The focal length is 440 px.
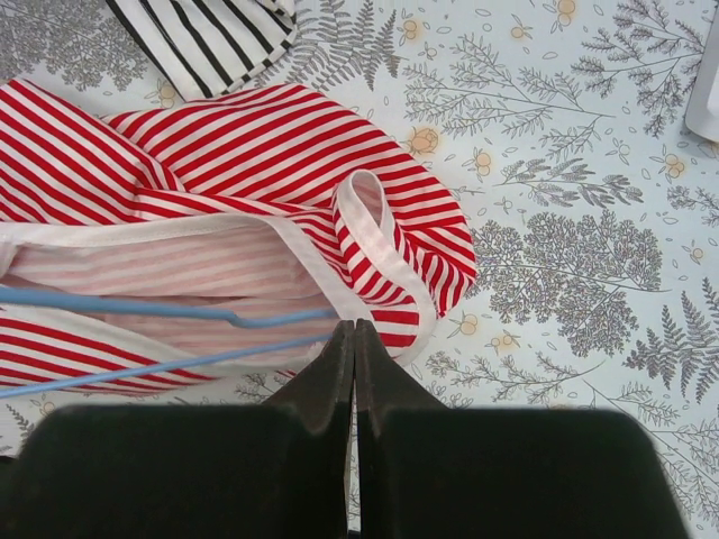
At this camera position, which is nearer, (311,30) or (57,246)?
(57,246)

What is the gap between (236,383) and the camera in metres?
0.305

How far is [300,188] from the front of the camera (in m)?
0.270

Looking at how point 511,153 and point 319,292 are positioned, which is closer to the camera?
point 319,292

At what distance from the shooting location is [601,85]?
1.055ft

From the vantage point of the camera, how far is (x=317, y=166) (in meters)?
0.273

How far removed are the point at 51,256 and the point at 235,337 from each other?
11.2 cm

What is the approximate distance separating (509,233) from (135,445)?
313 millimetres

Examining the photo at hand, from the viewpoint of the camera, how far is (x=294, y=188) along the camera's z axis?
27.0 cm

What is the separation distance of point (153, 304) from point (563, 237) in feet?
0.919

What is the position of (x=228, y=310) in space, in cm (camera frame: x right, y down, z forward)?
(-8.0, 2.2, 26.9)

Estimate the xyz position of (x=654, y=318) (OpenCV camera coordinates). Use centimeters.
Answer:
(21.7, 3.2, 32.2)

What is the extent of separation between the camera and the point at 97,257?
250mm

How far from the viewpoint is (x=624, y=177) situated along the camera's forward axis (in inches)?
12.66

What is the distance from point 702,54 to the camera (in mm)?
326

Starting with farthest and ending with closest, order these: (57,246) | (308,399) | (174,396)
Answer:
(174,396), (57,246), (308,399)

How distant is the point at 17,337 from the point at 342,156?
217mm
